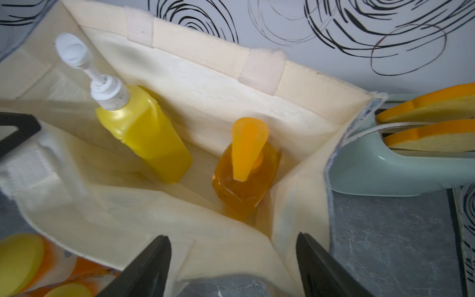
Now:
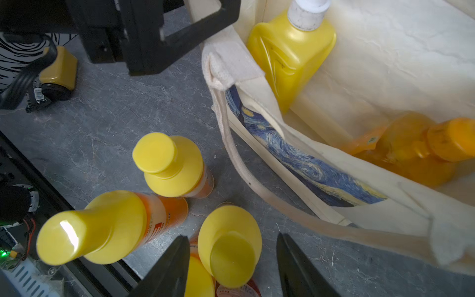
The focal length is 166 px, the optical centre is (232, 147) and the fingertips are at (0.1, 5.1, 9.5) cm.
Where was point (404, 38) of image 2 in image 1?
[191, 92]
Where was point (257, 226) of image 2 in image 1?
out of view
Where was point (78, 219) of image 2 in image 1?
out of view
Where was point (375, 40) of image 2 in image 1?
[180, 95]
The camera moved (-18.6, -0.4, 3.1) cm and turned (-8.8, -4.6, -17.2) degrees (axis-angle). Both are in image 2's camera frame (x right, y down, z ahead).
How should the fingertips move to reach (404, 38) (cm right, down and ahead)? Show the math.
In image 1: (191, 92)
Lens distortion: small
With the camera's turn undone = (191, 92) rotated by (8.8, 4.6, 17.2) degrees = (225, 55)
Shift in x = 225 - 404 = -179 px
Pixels from centre = 225 - 232 = -7 px
Depth = (focal length * move right - pixels from centre * move ahead) / shift = (166 * (-18.6) - (-7) * 3.1) / (-179) = (-3087.6 - (-21.7)) / (-179) = -3065.9 / (-179) = 17.1 cm
Right of the camera ≈ 17.8 cm
Down from the camera ≈ -10.5 cm
From the fingertips = (right, down, depth) - fingertips = (17.8, -10.5, 17.1) - (0.1, 5.1, 9.5) = (17.7, -15.6, 7.6) cm
Between the fingers? no
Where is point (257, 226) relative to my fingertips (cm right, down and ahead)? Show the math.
In image 1: out of view, so can't triangulate
Estimated depth ≈ 12.0 cm
Right of the camera ≈ 1.8 cm
Down from the camera ≈ 5.3 cm
From the fingertips = (right, down, depth) - fingertips = (1.8, 5.3, 12.0) - (0.1, 5.1, 9.5) = (1.7, 0.2, 2.5) cm
Between the fingers? no
